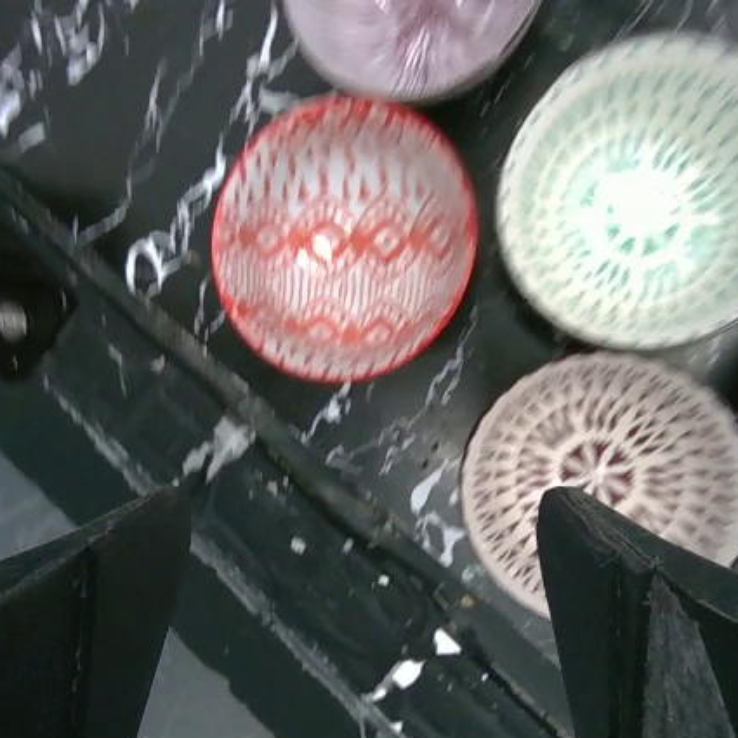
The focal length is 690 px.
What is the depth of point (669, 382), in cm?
26.7
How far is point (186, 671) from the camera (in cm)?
39.7
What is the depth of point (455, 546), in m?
0.349
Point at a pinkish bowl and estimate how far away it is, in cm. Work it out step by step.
Pixel: (401, 51)
Edge pixels: (301, 51), (511, 51)
Size in the image = 511 − 301 = 210 px
Real size ≈ 8.8 cm
Depth = focal length × real size / size in the image = 690 × 8.8 / 210 = 28.9 cm
